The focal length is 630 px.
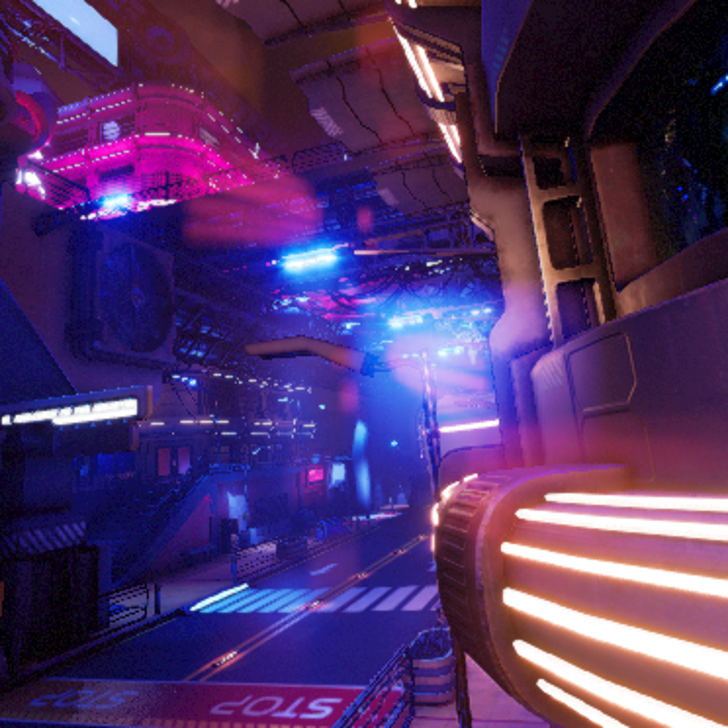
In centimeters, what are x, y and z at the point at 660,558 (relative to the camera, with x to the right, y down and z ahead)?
(76, 49, 169)

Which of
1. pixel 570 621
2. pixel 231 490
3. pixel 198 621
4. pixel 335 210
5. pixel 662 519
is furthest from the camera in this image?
pixel 231 490

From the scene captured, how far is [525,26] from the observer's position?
3.14m

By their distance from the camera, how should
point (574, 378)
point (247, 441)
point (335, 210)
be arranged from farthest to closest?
point (247, 441) → point (335, 210) → point (574, 378)

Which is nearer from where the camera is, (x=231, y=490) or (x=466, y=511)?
(x=466, y=511)

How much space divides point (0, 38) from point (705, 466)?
986 inches

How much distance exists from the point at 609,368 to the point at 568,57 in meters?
1.87

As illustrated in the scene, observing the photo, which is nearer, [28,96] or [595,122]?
[595,122]

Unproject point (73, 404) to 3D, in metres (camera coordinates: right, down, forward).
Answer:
(-8.02, 1.01, 17.42)

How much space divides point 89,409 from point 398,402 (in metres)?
46.2

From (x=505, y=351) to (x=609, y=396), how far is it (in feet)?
6.48

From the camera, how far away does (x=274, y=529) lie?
4511 centimetres

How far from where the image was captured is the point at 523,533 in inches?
89.9

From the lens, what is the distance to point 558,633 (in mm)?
2044

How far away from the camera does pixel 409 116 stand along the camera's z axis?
1439 centimetres

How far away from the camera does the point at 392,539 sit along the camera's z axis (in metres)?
40.5

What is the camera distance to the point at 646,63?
3.07 m

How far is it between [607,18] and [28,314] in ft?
60.1

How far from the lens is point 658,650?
1.64 metres

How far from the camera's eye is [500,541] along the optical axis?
7.77ft

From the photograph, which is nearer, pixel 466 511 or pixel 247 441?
pixel 466 511

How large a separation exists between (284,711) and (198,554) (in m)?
23.9

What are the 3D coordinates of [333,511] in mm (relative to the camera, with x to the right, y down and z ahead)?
(-2768, 12987, 58559)
